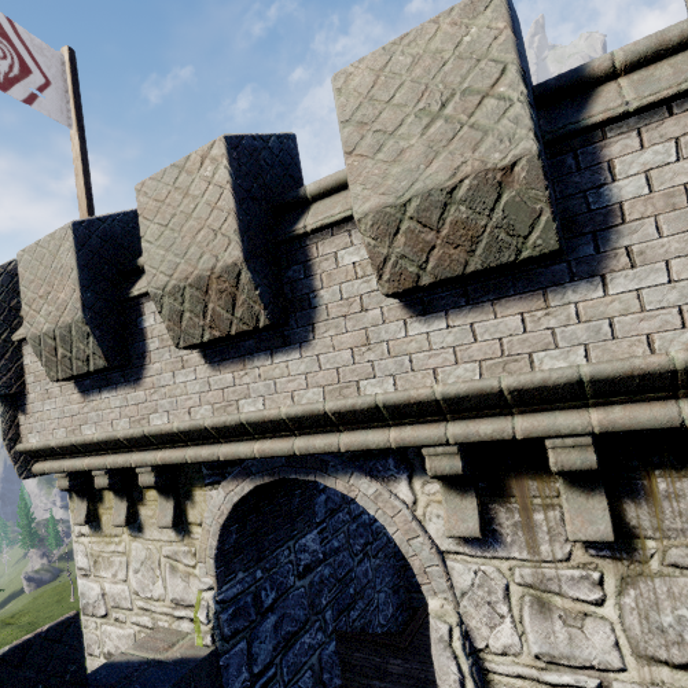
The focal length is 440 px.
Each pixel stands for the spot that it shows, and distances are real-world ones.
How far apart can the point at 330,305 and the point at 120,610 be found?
594 cm

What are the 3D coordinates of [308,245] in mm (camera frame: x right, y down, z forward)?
(-339, -955, 4203)

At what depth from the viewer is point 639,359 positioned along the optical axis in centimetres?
283

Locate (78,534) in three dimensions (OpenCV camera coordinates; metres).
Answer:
(-4.22, 3.03, 7.18)

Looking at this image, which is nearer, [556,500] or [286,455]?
[556,500]

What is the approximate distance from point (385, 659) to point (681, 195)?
27.9ft

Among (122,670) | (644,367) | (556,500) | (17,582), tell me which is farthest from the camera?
(17,582)

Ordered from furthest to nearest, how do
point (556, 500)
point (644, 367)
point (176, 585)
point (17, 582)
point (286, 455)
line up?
point (17, 582) > point (176, 585) > point (286, 455) > point (556, 500) > point (644, 367)

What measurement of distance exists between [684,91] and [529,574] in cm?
372

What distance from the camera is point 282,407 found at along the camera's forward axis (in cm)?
439

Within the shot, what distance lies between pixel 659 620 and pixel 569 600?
61 cm

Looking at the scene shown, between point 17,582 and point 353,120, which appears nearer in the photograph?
point 353,120

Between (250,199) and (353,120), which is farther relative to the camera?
(250,199)

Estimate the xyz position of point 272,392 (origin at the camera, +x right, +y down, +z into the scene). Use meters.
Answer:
(-0.72, 0.48, 4.47)

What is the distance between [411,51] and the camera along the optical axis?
10.2 feet

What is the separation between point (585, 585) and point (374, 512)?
1873 millimetres

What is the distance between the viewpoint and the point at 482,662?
12.9 feet

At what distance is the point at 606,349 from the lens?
2.97 metres

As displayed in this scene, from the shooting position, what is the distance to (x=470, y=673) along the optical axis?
3860 millimetres

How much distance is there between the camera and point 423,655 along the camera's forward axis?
7.86 meters

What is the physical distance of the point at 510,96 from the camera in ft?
9.08

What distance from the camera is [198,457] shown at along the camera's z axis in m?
5.14

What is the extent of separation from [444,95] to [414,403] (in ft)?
7.58
